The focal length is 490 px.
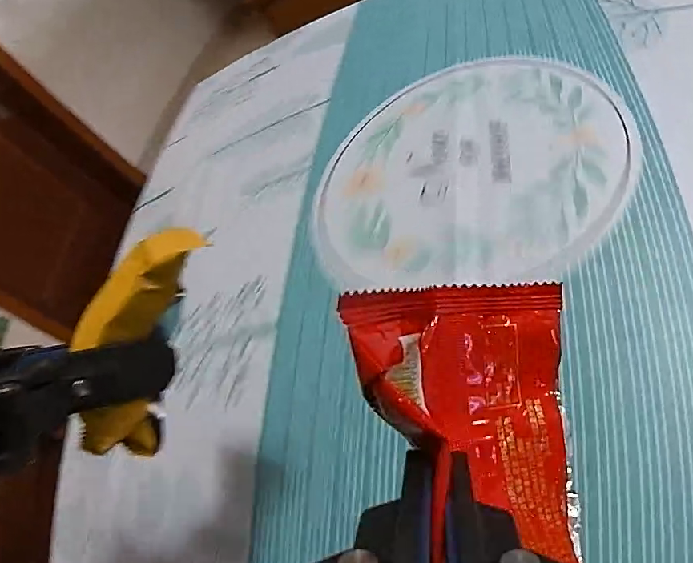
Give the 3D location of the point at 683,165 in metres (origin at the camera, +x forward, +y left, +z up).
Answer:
(0.196, -0.162, 0.063)

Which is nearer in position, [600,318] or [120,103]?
[600,318]

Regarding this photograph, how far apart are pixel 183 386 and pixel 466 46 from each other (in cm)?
31.1

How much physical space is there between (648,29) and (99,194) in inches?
91.53

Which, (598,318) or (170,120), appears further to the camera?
(170,120)

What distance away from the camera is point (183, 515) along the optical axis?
0.826 ft

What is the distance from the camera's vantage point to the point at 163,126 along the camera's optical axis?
7.711ft

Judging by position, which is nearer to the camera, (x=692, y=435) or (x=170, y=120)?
(x=692, y=435)

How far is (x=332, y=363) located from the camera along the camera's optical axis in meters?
0.25

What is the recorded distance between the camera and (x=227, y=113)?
47.8 centimetres

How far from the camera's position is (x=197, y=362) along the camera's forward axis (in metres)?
0.30

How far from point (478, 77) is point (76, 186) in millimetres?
2188

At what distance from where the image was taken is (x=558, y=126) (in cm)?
24.8

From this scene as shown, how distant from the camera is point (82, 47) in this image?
6.332 feet

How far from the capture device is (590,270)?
0.646ft

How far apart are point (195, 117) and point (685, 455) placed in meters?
0.55

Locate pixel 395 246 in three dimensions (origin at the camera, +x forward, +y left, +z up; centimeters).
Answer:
(26.2, -2.6, 1.9)
